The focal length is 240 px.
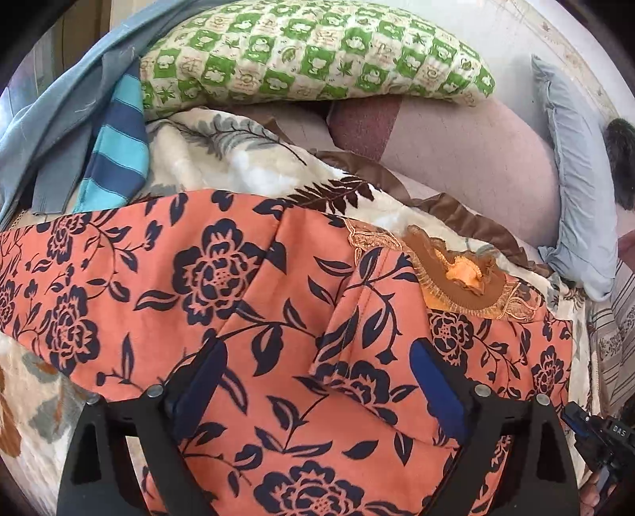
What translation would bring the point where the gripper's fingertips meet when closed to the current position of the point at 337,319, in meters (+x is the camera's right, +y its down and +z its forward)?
(0.014, -0.004, 0.030)

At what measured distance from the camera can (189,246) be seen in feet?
0.529

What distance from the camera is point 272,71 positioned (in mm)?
213

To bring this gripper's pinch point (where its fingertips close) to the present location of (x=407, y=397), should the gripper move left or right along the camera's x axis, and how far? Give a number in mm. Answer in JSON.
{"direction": "right", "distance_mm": 61}

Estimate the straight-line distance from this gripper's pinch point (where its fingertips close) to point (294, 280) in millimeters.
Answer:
57

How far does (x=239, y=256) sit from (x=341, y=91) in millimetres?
259

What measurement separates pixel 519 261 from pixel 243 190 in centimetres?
37.5

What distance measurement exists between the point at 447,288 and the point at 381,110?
0.285 metres

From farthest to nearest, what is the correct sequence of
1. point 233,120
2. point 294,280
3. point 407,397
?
point 233,120 > point 294,280 > point 407,397

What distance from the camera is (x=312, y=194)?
0.237m

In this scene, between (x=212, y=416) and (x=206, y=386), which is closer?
(x=206, y=386)

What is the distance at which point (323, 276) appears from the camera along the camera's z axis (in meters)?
0.187

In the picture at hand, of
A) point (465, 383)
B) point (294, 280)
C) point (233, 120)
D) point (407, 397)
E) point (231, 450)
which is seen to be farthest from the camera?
point (233, 120)

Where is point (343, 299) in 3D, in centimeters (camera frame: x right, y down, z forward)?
(1.9, 1.9, 16.9)

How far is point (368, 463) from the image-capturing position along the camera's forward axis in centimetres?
12.0

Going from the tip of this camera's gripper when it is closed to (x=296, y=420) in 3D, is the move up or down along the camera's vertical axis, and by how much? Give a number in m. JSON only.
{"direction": "down", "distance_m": 0.055}

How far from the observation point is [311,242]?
19.3cm

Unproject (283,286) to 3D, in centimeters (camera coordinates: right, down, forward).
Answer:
(-2.4, 0.9, 17.2)

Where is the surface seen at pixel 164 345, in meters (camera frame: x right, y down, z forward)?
(-0.100, 0.048, 0.133)

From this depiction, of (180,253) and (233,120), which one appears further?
(233,120)

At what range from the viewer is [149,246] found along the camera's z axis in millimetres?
156

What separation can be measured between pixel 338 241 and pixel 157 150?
23.2cm

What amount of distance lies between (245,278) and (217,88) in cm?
25.3

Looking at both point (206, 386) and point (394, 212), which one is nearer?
point (206, 386)

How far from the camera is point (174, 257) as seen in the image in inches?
6.14

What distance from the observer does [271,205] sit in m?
0.186

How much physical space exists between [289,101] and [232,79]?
14.6cm
